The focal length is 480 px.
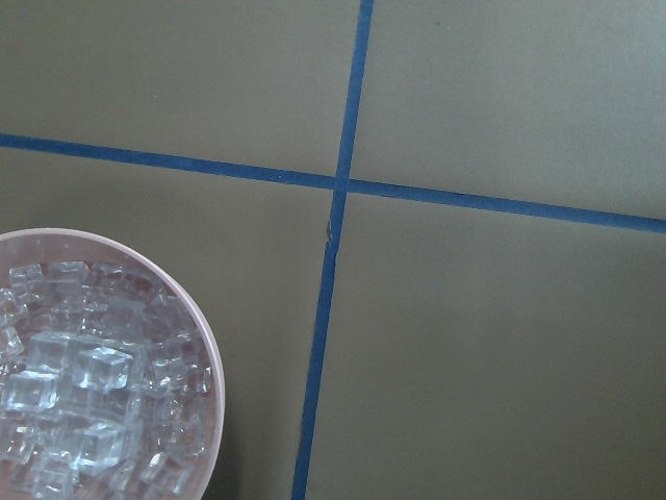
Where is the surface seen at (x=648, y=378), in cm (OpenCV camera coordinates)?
(23.3, 9.6, 35.5)

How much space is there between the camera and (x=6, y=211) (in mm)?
371

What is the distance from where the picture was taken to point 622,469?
351 mm

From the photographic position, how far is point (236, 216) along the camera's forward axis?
1.206 feet

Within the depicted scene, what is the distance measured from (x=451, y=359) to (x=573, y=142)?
0.19 metres

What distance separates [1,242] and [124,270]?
2.83 inches

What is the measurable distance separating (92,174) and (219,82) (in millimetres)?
121

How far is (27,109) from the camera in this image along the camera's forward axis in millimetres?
376

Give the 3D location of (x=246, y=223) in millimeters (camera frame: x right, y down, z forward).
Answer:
(-67, -19, 367)

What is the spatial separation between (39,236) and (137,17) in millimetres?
203

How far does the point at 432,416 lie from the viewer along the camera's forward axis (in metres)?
0.36

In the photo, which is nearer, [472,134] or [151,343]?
[151,343]

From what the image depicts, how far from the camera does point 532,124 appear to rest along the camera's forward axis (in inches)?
14.49

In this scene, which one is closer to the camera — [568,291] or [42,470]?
[42,470]

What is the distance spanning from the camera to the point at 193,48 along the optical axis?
376 mm

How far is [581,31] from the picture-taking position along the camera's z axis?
37.2 cm

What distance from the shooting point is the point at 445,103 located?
37.0cm

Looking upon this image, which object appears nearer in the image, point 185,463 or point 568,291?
point 185,463

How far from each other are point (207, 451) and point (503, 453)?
21.3 cm

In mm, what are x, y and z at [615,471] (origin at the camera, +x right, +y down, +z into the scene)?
(206, 164, 351)

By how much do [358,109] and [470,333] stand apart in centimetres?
19.0
